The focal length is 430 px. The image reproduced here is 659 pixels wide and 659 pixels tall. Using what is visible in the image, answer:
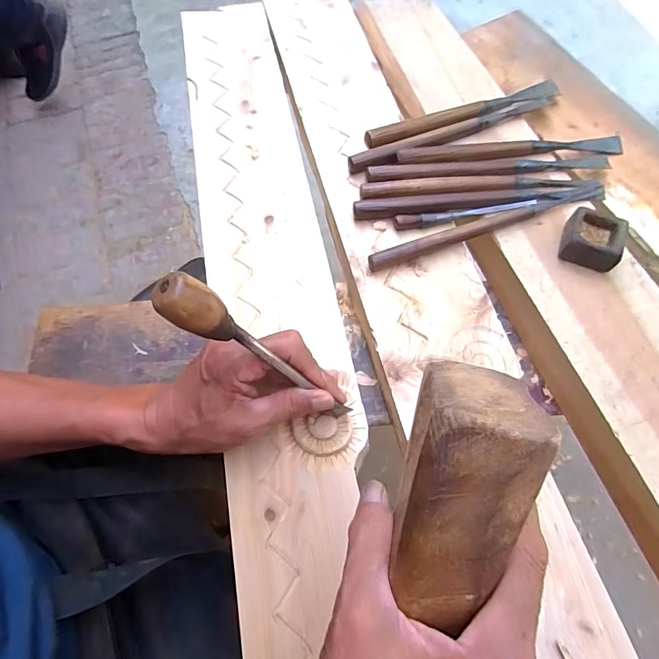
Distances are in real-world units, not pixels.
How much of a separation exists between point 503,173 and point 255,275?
0.28 meters

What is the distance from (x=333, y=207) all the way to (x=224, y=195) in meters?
0.12

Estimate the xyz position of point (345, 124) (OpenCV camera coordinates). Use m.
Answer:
(0.019, -0.242, 0.508)

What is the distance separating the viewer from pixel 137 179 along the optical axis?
1.23 metres

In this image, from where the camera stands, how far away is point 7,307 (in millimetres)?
1136

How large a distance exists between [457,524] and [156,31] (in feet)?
6.26

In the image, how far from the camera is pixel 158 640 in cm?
37.0

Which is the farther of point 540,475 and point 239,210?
point 239,210

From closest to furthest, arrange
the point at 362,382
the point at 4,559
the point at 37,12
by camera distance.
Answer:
the point at 4,559 < the point at 362,382 < the point at 37,12

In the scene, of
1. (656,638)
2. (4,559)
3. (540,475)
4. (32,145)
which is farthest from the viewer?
(32,145)

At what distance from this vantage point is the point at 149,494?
0.44 meters

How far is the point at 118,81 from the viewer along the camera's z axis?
144.6 cm

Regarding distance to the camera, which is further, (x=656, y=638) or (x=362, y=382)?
(x=656, y=638)

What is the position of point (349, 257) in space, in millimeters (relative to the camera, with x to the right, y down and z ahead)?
(20, -71, 427)

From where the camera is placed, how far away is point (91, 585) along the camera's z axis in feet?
1.11

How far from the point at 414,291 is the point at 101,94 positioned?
1.51 metres

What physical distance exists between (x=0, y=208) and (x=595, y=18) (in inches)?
78.58

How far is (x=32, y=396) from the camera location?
323 millimetres

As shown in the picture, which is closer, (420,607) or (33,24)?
(420,607)

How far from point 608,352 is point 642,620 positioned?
0.73 meters

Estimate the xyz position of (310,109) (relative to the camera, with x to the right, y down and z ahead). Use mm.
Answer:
(-23, -263, 515)

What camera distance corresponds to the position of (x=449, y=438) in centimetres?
15.4

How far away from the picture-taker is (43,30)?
3.946 ft
